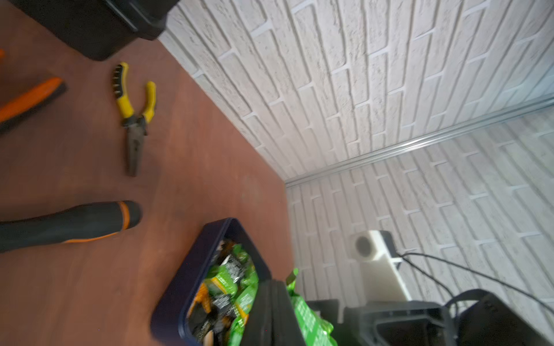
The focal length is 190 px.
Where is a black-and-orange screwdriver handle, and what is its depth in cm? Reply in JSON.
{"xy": [93, 221], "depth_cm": 18.9}
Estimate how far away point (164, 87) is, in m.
0.369
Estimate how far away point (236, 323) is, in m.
0.326
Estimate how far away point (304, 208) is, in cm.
89.2
